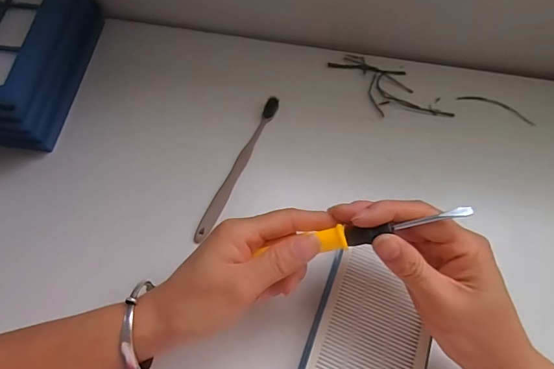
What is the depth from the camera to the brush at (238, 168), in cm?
36.9
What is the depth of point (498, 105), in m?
0.409
